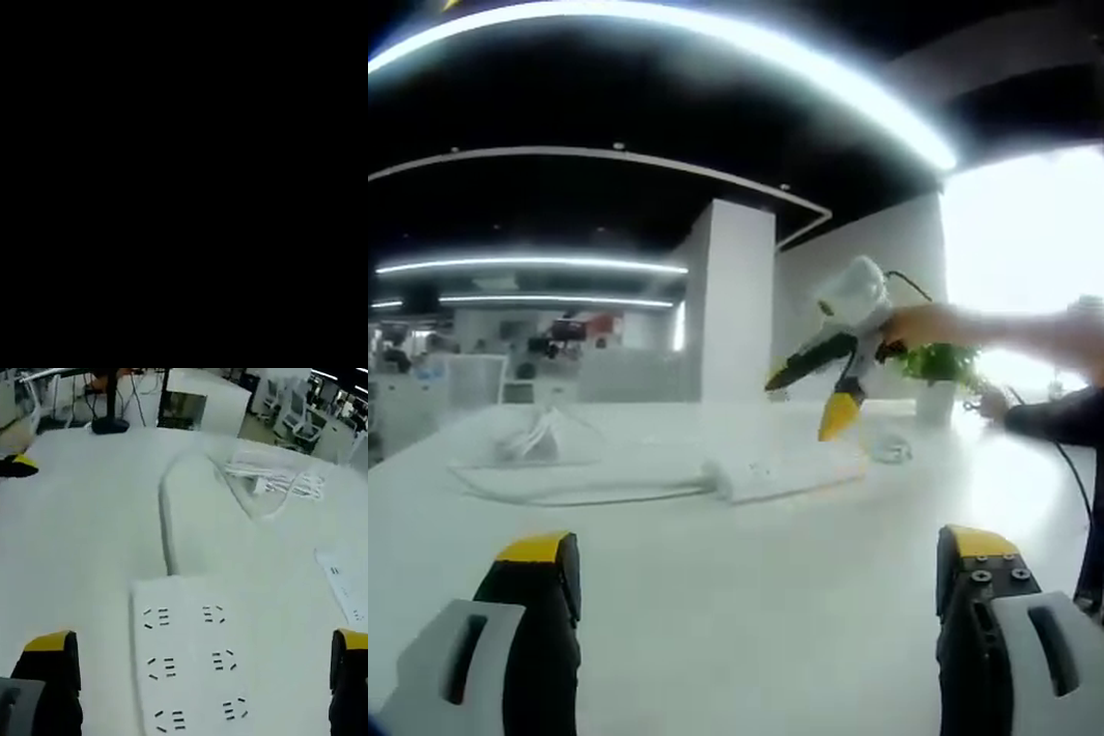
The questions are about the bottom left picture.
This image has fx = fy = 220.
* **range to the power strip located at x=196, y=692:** 14 centimeters.
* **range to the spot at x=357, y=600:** 25 centimeters.
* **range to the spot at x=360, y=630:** 22 centimeters.
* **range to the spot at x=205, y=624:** 18 centimeters.
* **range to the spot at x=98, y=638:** 19 centimeters.
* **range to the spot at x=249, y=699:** 14 centimeters.
